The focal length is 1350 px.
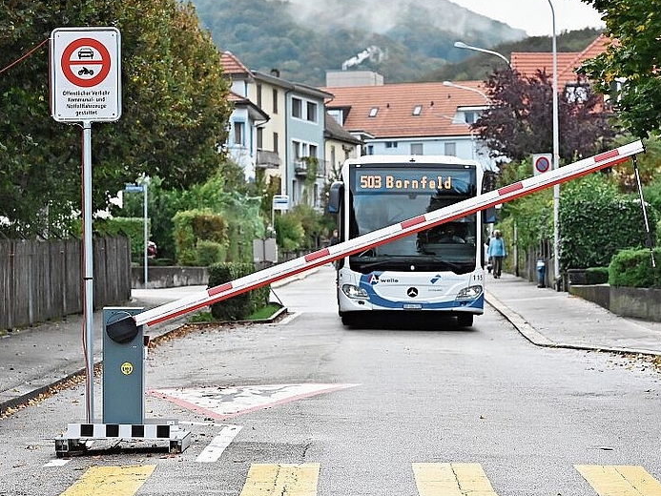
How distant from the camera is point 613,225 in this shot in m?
35.0

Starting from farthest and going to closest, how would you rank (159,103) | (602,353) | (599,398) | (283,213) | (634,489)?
1. (283,213)
2. (159,103)
3. (602,353)
4. (599,398)
5. (634,489)

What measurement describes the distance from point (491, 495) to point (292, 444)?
253 cm

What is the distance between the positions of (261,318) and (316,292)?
14967 millimetres

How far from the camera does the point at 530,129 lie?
5187 centimetres

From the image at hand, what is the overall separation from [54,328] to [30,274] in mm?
1175

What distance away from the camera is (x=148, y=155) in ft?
103

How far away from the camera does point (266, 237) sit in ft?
187

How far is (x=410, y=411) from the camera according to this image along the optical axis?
12827 millimetres

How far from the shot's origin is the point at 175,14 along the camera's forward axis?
117ft

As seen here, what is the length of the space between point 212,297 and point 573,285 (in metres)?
24.8

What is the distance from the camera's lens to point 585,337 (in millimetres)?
22998

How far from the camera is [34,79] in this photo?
19.1m

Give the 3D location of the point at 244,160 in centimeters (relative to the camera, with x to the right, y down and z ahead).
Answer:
(-476, -484, 7513)

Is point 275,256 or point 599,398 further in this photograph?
point 275,256

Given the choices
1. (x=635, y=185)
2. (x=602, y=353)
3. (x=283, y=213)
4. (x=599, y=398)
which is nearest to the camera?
(x=599, y=398)

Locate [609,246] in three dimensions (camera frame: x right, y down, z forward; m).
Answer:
(7.28, -0.04, 35.28)

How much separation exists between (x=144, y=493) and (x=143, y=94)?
15331 mm

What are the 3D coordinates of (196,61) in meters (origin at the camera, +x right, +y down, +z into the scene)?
(-3.57, -4.95, 35.97)

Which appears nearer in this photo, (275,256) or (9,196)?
(9,196)

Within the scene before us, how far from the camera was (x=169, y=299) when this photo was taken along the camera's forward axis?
116 feet

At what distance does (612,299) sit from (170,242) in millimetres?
27665

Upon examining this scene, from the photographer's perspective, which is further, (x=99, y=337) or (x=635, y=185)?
(x=635, y=185)
